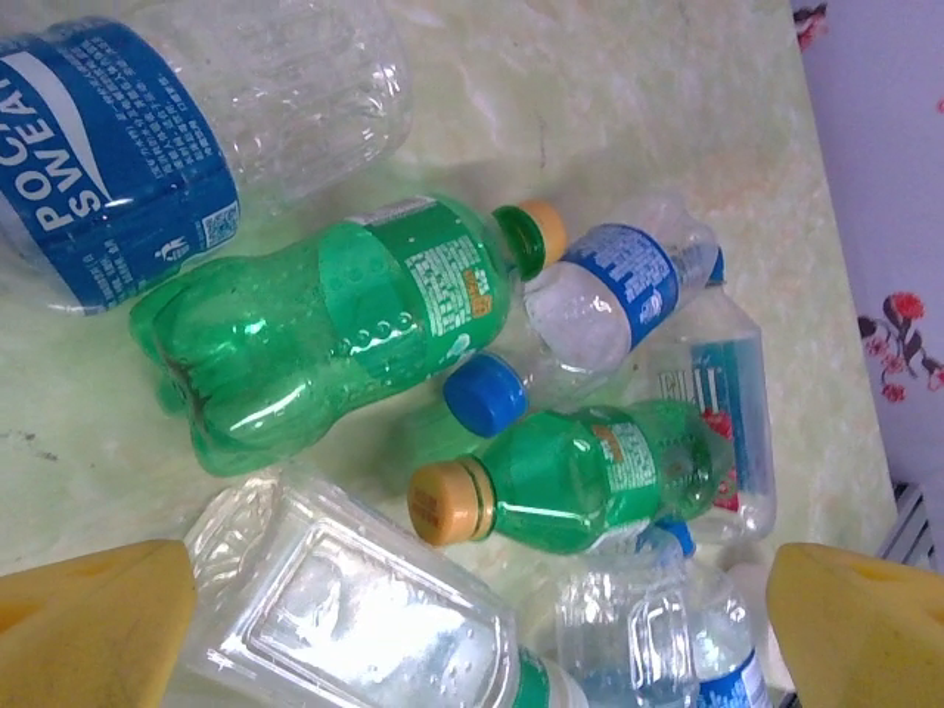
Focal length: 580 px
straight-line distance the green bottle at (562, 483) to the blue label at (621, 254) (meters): 0.10
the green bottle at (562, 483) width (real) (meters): 0.05
